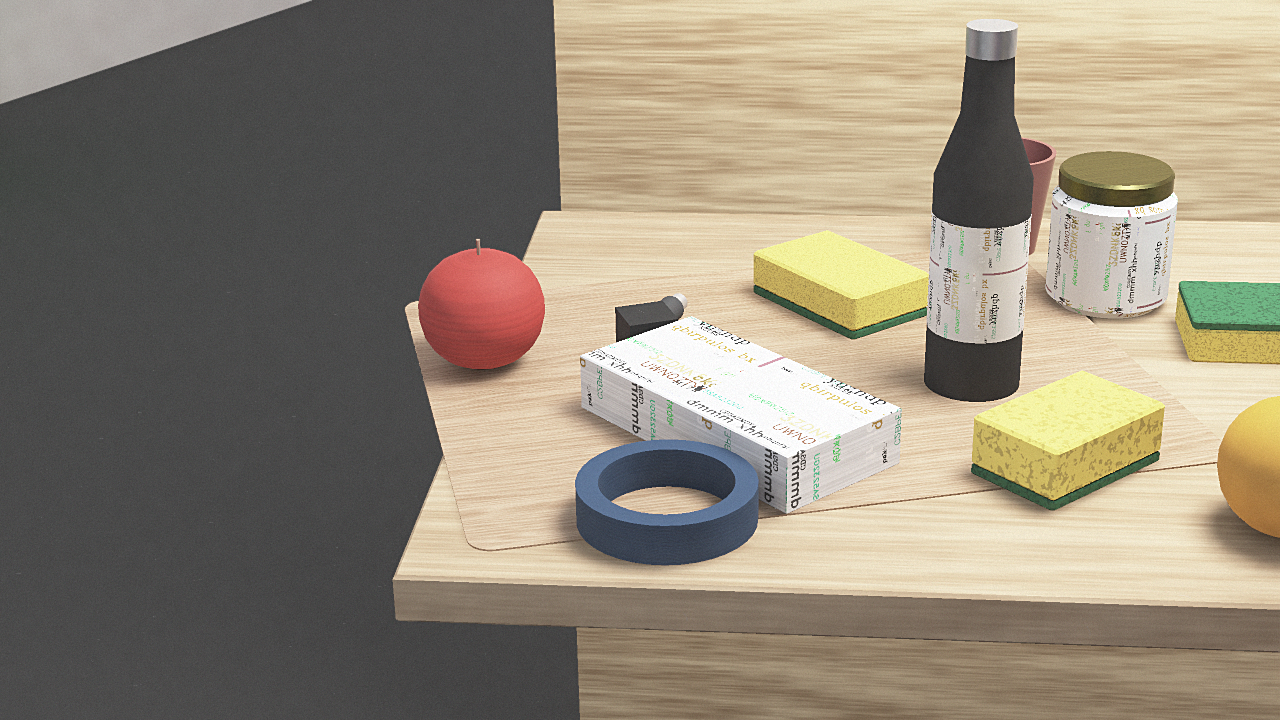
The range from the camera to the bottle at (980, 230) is 1.16 meters.
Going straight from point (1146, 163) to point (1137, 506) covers 0.33 meters.
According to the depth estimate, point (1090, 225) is 1.29 meters from the camera.
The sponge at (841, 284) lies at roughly 1.30 meters from the camera.
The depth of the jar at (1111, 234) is 1.29 meters.
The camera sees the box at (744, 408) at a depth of 1.12 meters.
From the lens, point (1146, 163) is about 1.32 meters away.
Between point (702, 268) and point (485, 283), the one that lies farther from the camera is point (702, 268).
